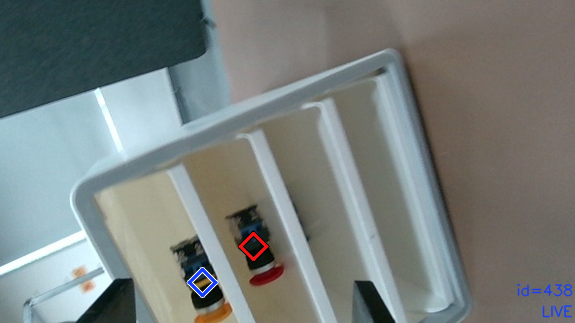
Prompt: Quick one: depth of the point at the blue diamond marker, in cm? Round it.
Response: 33

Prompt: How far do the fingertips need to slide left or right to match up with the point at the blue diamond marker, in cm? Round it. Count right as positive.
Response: -5

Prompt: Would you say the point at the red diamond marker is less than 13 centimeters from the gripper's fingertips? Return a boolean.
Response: false

